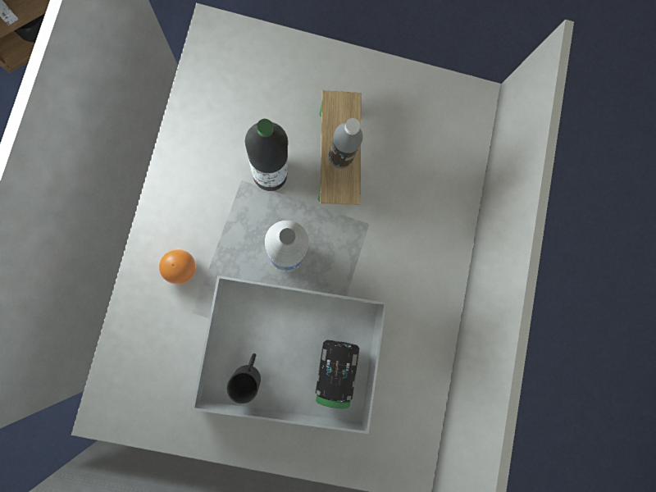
- Say how far the jar @ (337, 374) is from the bottle @ (345, 143). Report lengths in m. Return JSON.
- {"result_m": 0.511}
- Kindly provide the distance between the surface at (355, 95) and the surface at (47, 334). Report lengths in m. Return JSON.
- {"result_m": 0.977}
- The bottle @ (345, 143) — depth? Report lengths in m. Return JSON.
- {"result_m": 0.916}
- What's the depth to the jar @ (337, 374)? Report lengths in m. Return JSON.
- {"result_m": 0.980}
- Taking 1.2 m as the threshold, is the surface at (380, 39) beyond it from the camera? Return JSON.
- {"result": true}
- What's the camera depth reading for the surface at (345, 114)? Report lengths in m. Return JSON.
- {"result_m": 1.079}
- camera to the surface at (321, 327) distance pls
Report lengths in m. Return JSON.
- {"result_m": 1.077}
